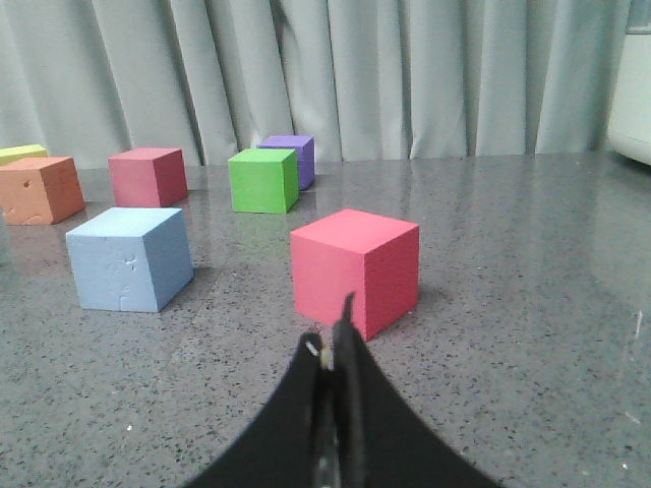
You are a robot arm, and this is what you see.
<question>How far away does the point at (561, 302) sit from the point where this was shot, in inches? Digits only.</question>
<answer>13.2</answer>
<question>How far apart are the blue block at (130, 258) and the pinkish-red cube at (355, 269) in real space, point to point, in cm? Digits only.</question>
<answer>16.1</answer>
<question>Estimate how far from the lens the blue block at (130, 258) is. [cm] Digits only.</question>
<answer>34.5</answer>
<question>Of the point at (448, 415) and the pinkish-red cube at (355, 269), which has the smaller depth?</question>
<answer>point at (448, 415)</answer>
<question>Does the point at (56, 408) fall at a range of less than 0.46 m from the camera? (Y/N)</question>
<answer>Y</answer>
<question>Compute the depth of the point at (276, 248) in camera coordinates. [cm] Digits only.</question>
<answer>45.6</answer>
